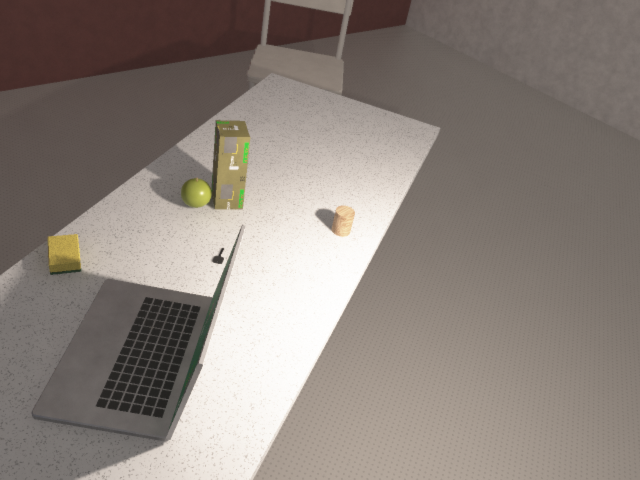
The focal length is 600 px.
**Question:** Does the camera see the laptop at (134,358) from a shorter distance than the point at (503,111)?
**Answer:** yes

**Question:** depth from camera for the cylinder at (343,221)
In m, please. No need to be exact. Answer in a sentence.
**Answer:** Its depth is about 1.4 meters.

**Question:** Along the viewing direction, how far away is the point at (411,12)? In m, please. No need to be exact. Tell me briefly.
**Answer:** About 5.0 meters.

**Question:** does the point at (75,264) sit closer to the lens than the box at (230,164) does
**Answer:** yes

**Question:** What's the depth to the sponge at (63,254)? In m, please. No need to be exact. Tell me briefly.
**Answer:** Around 1.2 meters.

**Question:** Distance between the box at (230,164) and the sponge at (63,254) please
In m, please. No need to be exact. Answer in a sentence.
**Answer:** That's roughly 0.4 meters.

